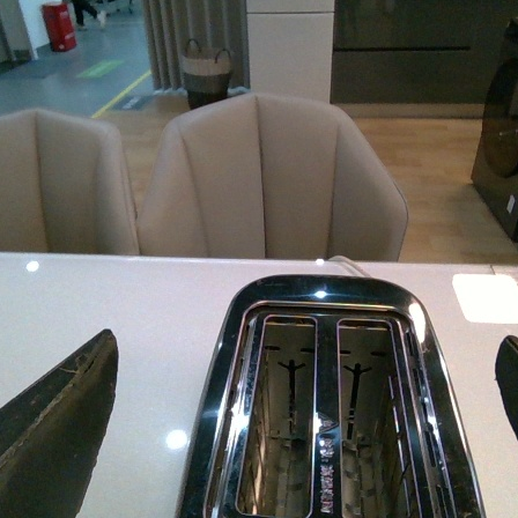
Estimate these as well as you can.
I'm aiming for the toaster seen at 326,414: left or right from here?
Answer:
Relative to my fingers, the toaster seen at 326,414 is on my right.
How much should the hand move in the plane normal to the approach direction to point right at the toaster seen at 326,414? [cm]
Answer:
The sideways and vertical offset from the gripper's axis to the toaster seen at 326,414 is 2.6 centimeters right and 15.0 centimeters down.
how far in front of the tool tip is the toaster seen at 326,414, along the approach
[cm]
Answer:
The approach depth from the fingertips to the toaster seen at 326,414 is about 10.7 centimeters.
